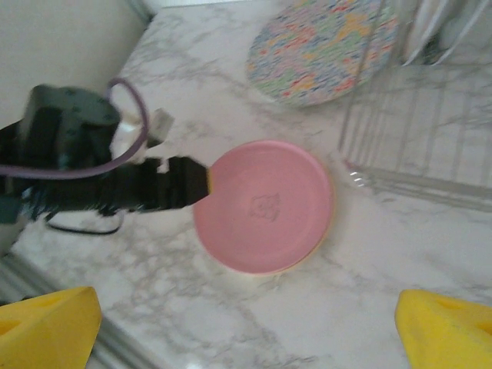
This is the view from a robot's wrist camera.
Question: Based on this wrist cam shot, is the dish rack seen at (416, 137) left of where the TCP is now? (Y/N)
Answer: N

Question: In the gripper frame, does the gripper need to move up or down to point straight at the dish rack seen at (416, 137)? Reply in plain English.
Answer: For pointing at the dish rack seen at (416, 137), the required vertical shift in the gripper frame is down.

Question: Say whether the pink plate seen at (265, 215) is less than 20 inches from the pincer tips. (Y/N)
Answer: Y

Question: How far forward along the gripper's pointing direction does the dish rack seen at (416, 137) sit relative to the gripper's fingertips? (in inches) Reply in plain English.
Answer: I'd say 13.0 inches.

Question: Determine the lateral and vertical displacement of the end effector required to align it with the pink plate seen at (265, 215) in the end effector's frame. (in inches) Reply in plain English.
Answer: It's 1.0 inches right and 5.7 inches down in the gripper's frame.

